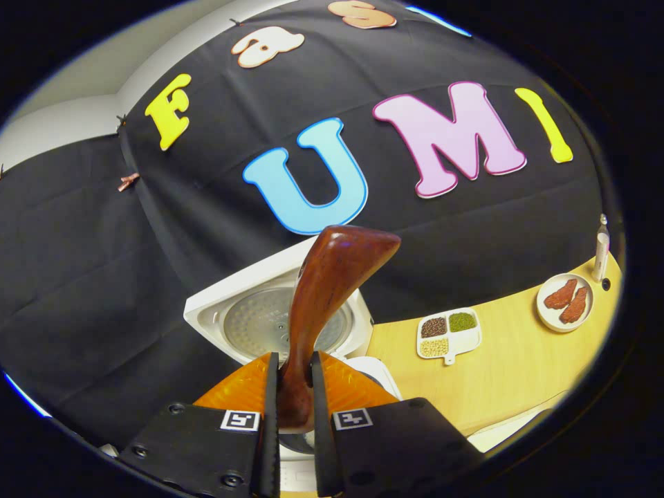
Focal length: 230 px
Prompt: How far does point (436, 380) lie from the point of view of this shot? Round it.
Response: Somewhere near 36 cm.

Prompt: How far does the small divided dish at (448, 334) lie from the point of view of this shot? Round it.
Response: Somewhere near 46 cm.

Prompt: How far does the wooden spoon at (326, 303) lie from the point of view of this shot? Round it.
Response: Somewhere near 10 cm.

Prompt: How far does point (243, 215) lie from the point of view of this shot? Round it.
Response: Somewhere near 63 cm.

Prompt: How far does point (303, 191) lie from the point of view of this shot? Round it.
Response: Somewhere near 60 cm.

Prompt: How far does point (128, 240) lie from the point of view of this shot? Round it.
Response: Somewhere near 61 cm.

